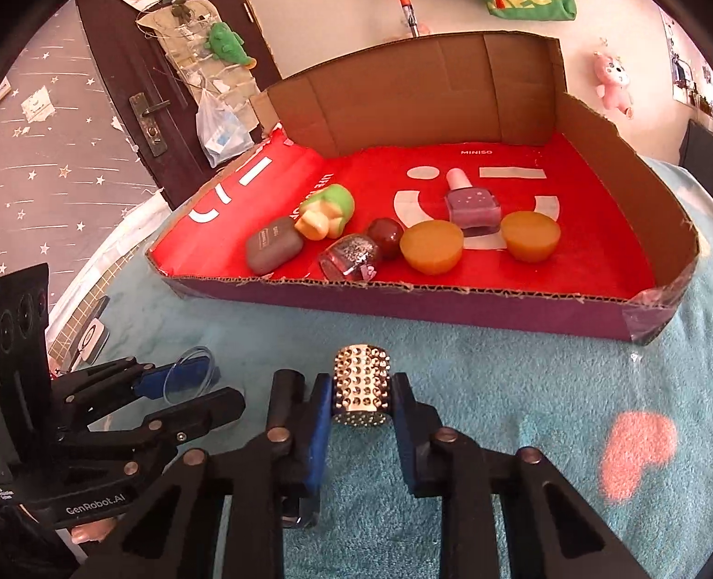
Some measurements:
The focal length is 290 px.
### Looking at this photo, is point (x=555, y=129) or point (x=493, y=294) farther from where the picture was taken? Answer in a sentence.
Between point (x=555, y=129) and point (x=493, y=294), the greater distance from the camera belongs to point (x=555, y=129).

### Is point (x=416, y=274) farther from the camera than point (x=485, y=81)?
no

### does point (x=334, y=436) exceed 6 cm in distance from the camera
yes

